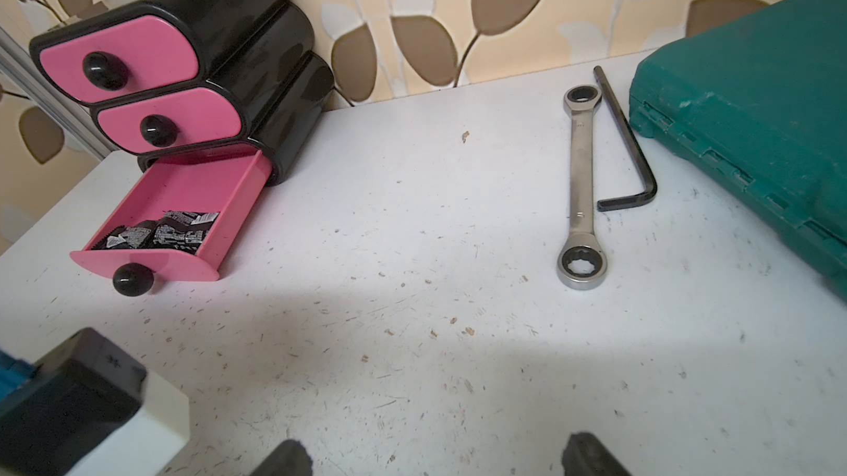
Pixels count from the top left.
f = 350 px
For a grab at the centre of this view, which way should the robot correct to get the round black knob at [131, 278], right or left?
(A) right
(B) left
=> (B) left
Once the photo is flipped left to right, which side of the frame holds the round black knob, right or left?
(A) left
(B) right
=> (B) right
